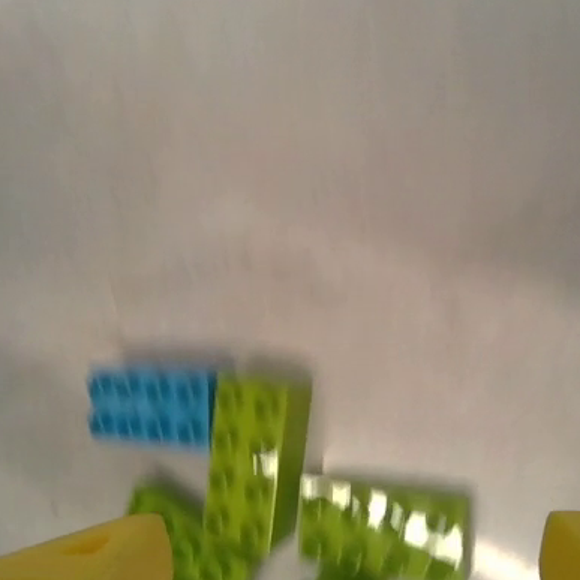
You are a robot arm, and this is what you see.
**Question:** If the light blue lego at <146, 405> and the lime green brick at <258, 439> got mixed up and traded places, where would the lime green brick at <258, 439> sit relative to the light blue lego at <146, 405> afterward, left or right?
**Answer:** left

**Question:** An instruction says 'move ___ from the light blue lego at <146, 405> to reach the lime green brick at <258, 439>' in the camera's view. Which word would make it wrong, left or right?
**Answer:** left

